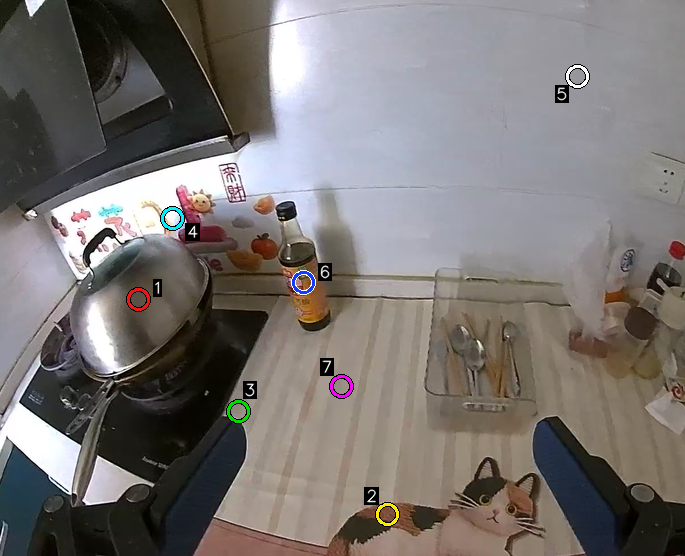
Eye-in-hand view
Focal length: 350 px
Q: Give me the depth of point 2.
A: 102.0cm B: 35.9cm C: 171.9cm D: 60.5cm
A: B
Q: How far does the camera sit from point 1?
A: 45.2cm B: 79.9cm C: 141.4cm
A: A
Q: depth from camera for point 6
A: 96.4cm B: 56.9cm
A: B
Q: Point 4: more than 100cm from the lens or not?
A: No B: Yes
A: A
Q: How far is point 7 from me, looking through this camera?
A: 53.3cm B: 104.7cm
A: A
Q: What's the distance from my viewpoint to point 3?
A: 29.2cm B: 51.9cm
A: B
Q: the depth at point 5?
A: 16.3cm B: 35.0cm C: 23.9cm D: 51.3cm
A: B
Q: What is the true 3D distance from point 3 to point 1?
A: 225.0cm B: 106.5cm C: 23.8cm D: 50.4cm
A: C
